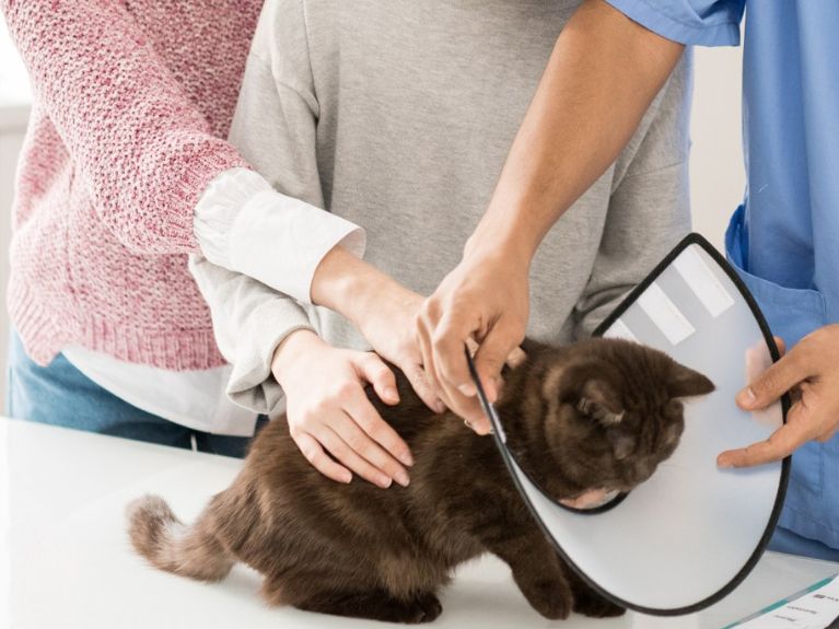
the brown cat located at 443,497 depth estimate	1.252 metres
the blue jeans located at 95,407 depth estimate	1.741 metres
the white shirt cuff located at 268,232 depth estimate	1.364 metres
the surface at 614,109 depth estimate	1.371 metres
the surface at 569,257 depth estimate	1.531 metres
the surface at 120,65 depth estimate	1.439 metres
